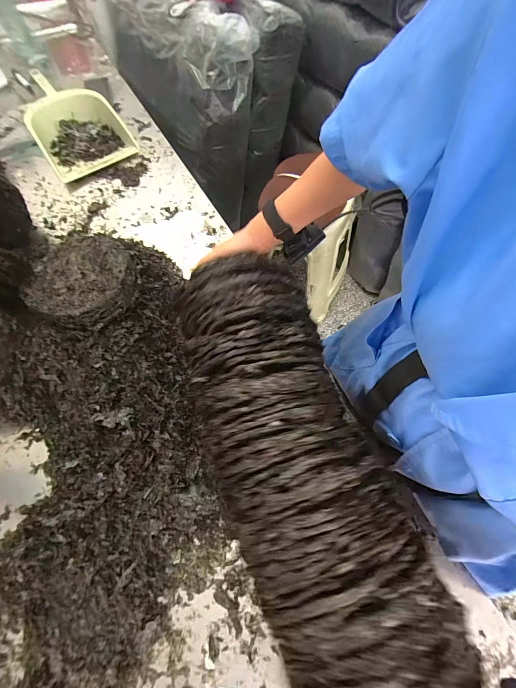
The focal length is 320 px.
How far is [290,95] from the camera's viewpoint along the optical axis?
1.129m

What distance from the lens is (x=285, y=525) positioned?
1.074 ft

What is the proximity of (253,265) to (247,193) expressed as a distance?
110.9cm

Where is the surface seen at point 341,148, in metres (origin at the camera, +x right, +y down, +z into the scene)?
(0.082, -0.192, 0.317)

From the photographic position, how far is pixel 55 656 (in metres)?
0.433

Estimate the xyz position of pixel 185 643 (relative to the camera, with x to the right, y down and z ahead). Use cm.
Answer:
(-10.0, 41.6, 44.7)

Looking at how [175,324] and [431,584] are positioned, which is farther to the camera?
[175,324]

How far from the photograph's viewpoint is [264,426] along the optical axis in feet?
1.210

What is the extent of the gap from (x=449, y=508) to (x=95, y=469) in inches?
20.34

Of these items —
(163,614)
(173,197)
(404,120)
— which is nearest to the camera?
(404,120)

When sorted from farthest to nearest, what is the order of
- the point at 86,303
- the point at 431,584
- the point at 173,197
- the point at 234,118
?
the point at 234,118 → the point at 173,197 → the point at 86,303 → the point at 431,584

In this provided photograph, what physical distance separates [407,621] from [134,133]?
1.156 meters

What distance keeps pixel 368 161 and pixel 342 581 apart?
37.4 centimetres

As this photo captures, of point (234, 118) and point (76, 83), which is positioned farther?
point (76, 83)

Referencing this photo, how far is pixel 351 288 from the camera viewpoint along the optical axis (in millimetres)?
1544

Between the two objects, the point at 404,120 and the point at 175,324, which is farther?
the point at 175,324

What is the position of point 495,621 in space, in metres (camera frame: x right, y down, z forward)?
(0.336, 0.392, 0.454)

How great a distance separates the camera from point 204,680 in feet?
1.414

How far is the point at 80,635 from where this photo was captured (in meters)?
0.447

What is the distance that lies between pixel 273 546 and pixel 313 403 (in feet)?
0.512

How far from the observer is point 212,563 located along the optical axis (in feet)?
1.596

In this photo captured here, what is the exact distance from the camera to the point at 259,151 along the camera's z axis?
1.290 metres

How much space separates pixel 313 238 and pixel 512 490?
1.303ft
